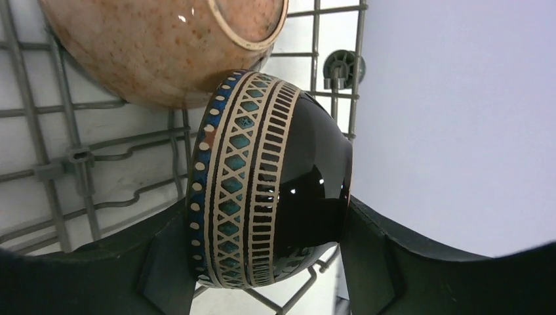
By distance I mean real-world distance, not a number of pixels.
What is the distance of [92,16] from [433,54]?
0.45 meters

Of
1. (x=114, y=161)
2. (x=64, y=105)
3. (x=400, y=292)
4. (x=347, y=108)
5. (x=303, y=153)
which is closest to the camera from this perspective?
(x=400, y=292)

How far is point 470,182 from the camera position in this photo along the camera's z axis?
426 millimetres

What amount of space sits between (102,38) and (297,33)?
0.22 metres

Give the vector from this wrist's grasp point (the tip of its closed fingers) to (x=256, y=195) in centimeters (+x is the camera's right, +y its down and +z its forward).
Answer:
(-0.4, -0.5, -5.0)

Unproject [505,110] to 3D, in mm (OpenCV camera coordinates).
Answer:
(313, -63, 383)

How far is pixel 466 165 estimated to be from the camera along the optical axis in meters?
0.42

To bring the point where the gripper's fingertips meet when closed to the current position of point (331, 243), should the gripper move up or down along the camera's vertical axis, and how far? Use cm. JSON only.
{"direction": "down", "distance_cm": 1.8}

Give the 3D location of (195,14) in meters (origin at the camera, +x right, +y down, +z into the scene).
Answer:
(-0.031, -0.055, 0.110)

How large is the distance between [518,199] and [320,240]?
0.43m

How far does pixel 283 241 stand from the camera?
0.348 ft

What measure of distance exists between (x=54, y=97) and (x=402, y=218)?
510 mm

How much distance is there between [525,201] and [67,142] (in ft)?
1.72

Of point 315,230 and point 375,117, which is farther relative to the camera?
point 375,117

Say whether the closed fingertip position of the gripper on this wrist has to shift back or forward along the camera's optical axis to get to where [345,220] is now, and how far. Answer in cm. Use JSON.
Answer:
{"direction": "back", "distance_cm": 3.4}

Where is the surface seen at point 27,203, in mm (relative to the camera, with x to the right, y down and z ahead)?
(-122, 23, 138)

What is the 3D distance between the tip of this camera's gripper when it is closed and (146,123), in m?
0.09

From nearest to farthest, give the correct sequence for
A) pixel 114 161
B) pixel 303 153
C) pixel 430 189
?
pixel 303 153
pixel 114 161
pixel 430 189

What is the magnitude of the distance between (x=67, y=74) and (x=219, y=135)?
0.328 ft

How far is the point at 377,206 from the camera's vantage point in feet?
1.71

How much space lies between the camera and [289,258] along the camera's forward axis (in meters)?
0.11

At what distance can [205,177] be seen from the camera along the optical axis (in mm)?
98

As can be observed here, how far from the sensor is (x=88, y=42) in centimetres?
11.2

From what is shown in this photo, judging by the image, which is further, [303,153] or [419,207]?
[419,207]

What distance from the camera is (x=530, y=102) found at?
36.5 centimetres

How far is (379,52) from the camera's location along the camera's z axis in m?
0.46

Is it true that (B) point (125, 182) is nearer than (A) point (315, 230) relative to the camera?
No
